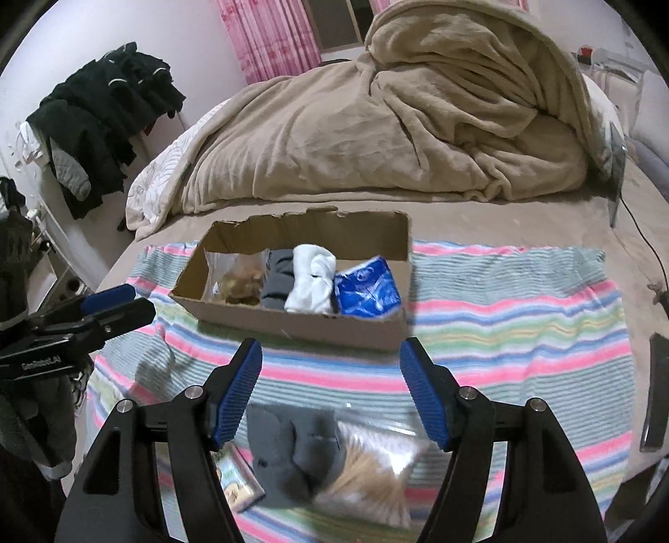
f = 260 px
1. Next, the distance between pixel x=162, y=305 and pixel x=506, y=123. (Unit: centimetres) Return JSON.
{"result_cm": 64.1}
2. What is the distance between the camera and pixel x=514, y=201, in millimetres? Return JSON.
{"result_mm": 357}
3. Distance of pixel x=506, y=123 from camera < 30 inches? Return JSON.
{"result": true}
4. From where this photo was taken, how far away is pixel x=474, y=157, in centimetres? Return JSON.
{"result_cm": 34.0}
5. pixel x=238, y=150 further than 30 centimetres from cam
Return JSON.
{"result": true}
